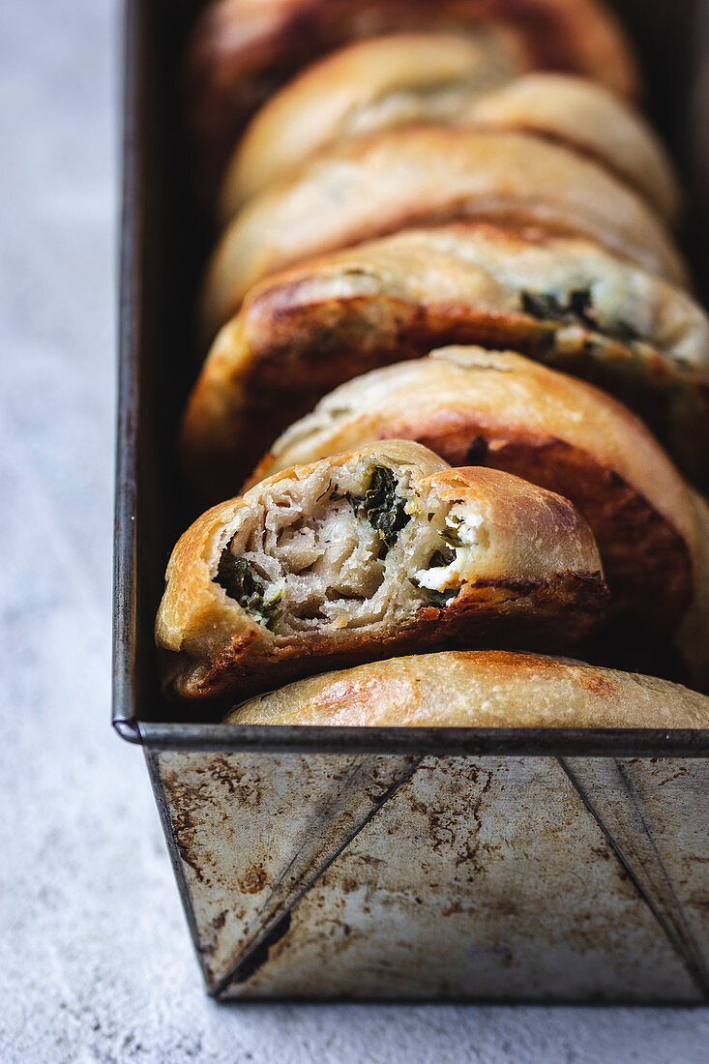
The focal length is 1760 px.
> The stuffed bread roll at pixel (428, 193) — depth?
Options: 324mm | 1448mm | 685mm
324mm
